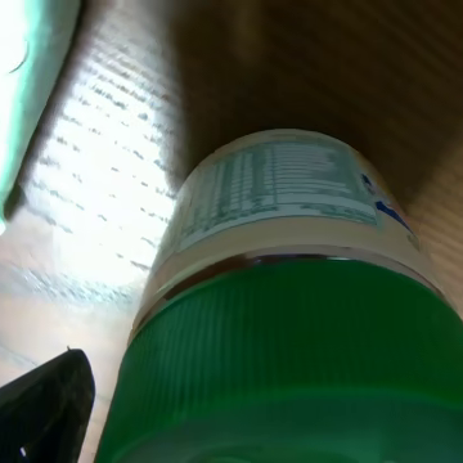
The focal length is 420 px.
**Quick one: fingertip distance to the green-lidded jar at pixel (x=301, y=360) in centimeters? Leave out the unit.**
4.6

